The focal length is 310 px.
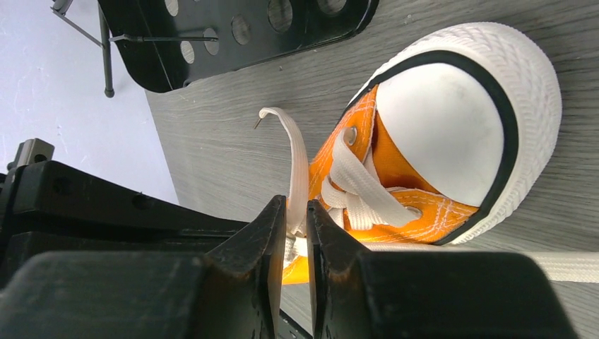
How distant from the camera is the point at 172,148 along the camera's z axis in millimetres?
595

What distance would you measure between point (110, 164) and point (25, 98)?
19.2 cm

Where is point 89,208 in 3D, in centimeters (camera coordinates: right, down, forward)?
(-8.9, 1.6, 12.7)

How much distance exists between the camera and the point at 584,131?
11.3 cm

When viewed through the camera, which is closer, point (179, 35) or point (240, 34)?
point (240, 34)

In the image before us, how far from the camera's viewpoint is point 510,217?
0.143 m

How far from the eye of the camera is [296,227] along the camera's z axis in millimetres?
158

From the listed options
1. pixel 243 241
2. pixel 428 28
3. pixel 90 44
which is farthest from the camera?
pixel 90 44

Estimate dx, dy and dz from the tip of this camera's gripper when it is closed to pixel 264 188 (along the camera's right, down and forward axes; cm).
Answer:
(-3.7, 0.3, 18.6)

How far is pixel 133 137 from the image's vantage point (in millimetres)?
704

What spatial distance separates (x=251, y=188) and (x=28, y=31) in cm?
58.3

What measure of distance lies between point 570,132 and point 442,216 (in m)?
0.057

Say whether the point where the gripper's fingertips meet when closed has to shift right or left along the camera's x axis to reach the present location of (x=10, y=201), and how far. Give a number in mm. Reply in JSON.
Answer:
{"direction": "left", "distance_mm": 106}

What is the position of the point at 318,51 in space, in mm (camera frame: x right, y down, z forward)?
(12, -81, 208)

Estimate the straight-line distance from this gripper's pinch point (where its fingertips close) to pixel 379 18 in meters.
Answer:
0.110

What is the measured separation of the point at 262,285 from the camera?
69 millimetres

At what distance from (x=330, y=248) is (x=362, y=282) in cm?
4.9

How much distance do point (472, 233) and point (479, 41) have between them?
0.080 m

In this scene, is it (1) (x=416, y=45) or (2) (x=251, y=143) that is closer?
(1) (x=416, y=45)

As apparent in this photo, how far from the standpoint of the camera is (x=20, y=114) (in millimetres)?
585

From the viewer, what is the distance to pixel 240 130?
0.339m

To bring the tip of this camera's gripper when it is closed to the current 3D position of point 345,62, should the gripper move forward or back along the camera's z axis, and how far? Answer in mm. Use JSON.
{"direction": "forward", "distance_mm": 43}

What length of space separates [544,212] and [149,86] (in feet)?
1.131

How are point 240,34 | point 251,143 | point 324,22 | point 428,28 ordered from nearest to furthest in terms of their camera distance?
point 428,28
point 324,22
point 240,34
point 251,143

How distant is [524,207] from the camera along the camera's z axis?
13.7 centimetres

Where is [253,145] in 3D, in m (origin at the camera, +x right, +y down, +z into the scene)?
(-0.050, -0.027, 0.324)

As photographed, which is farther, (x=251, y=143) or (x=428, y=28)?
(x=251, y=143)
